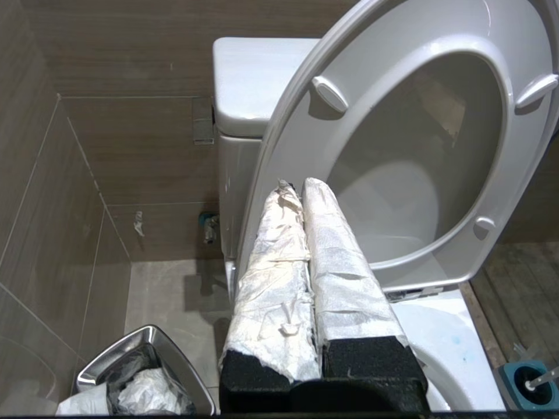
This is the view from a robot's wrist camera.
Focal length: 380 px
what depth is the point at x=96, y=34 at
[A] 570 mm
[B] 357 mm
[A]

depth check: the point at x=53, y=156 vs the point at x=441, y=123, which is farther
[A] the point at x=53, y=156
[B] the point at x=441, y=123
[A]

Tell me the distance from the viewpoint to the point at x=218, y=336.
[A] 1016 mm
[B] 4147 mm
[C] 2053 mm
[A]

